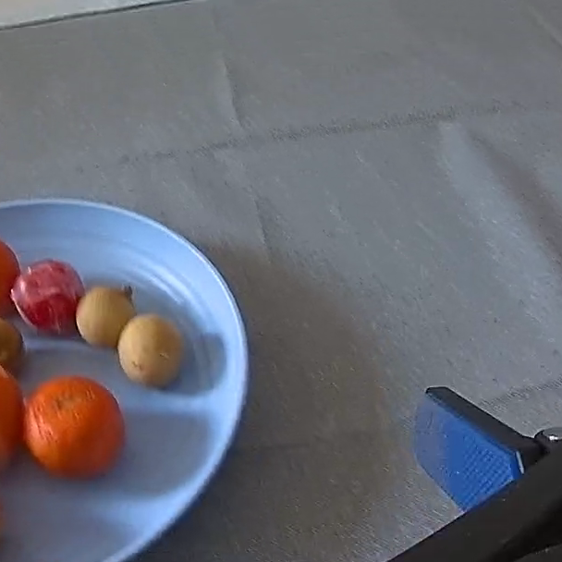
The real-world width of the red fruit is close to 1.1 in.
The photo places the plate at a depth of 11.2 in.
